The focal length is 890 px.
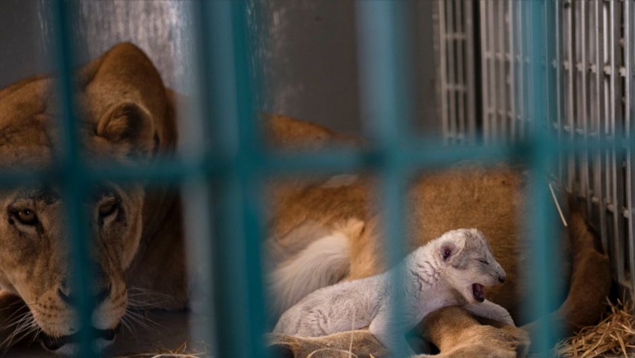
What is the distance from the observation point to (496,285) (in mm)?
2242

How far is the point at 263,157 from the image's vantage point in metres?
1.06

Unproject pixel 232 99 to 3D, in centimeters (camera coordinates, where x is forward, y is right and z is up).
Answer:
(103, -10, 9)

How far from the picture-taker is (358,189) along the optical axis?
3.05 metres

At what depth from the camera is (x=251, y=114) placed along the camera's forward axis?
3.43 feet

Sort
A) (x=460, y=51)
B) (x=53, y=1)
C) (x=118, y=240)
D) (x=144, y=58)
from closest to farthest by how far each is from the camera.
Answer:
(x=53, y=1), (x=118, y=240), (x=144, y=58), (x=460, y=51)

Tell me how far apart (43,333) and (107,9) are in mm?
1471

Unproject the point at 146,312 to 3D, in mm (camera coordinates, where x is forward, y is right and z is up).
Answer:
(2998, -578, -453)

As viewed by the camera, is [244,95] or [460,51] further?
[460,51]

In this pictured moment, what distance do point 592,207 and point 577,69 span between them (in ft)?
1.49

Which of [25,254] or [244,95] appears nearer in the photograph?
[244,95]

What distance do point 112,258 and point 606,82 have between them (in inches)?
61.8

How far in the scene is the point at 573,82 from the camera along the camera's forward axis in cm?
297

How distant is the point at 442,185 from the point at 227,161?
181 cm

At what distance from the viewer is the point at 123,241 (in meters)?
2.64

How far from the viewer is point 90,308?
1.09 m

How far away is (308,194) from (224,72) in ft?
7.02

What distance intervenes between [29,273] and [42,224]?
187mm

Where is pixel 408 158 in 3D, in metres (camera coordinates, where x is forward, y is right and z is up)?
(1.13, 0.12, 0.03)

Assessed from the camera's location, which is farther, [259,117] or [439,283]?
[439,283]

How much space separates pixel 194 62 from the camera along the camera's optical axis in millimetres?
1060

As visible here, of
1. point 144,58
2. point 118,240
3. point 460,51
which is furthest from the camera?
point 460,51

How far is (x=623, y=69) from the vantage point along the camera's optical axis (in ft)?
8.52
